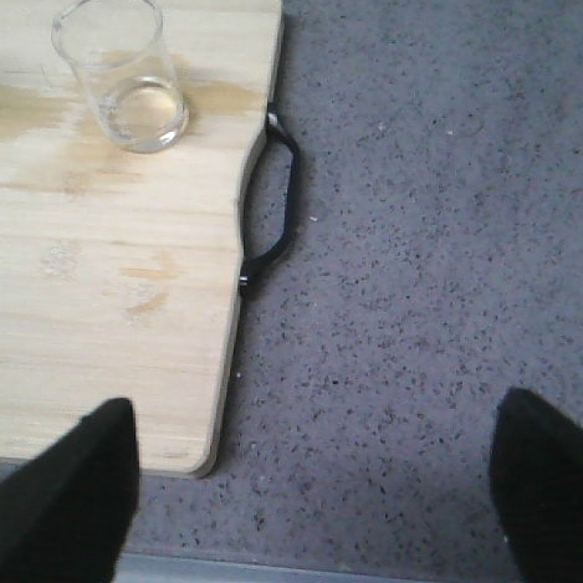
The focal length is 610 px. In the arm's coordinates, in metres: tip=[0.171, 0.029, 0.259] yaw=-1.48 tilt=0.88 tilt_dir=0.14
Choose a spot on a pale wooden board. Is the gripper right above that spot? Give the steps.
Pale wooden board: at (82, 259)
Where the gripper would land: (352, 533)
Offset right in the image ≈ -0.118 m
Offset up in the image ≈ 0.119 m
Image right, in the arm's axes = (cos(yaw), sin(yaw)) = (cos(-1.48), sin(-1.48)) = (0.091, -0.996)
Image up, in the arm's axes = (-sin(yaw), cos(yaw)) = (0.996, 0.091)
Move = offset right × image right + offset up × image up = -0.118 × (0.091, -0.996) + 0.119 × (0.996, 0.091) = (0.108, 0.128) m
New position = tip + move = (0.171, 0.029) + (0.108, 0.128) = (0.279, 0.157) m
Distance to move = √(0.108² + 0.128²) = 0.167 m
Lined up (within 0.02 m)? 0.167 ≥ 0.02, so no
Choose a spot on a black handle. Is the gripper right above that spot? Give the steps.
Black handle: at (252, 266)
Where the gripper would land: (352, 533)
Offset right in the image ≈ -0.040 m
Offset up in the image ≈ 0.116 m
Image right, in the arm's axes = (cos(yaw), sin(yaw)) = (cos(-1.48), sin(-1.48)) = (0.091, -0.996)
Image up, in the arm's axes = (-sin(yaw), cos(yaw)) = (0.996, 0.091)
Move = offset right × image right + offset up × image up = -0.040 × (0.091, -0.996) + 0.116 × (0.996, 0.091) = (0.112, 0.050) m
New position = tip + move = (0.171, 0.029) + (0.112, 0.050) = (0.283, 0.079) m
Distance to move = √(0.112² + 0.050²) = 0.123 m
Lined up (within 0.02 m)? 0.123 ≥ 0.02, so no
